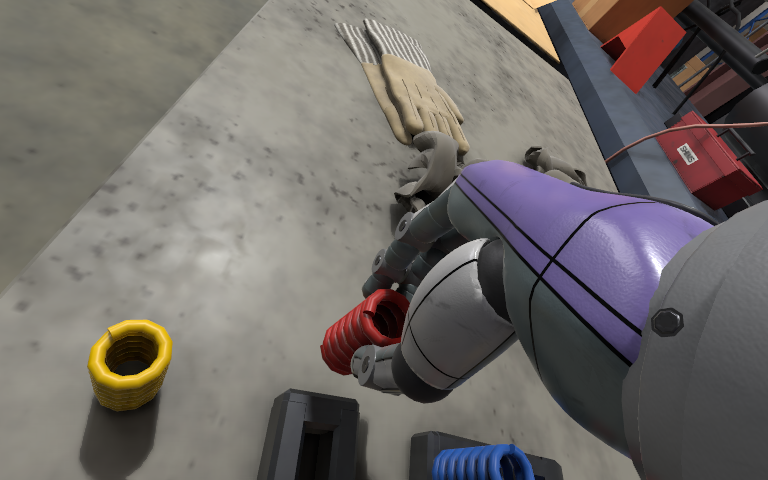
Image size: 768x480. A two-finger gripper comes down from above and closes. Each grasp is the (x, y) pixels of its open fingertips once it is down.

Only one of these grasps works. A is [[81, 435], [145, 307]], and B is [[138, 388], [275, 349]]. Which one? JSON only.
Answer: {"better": "A", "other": "finger_hits_object"}

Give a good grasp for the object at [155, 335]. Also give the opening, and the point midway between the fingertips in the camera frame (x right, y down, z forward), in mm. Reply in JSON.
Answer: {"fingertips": [[61, 381], [191, 357]], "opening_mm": 53, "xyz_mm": [-128, 65, 178]}

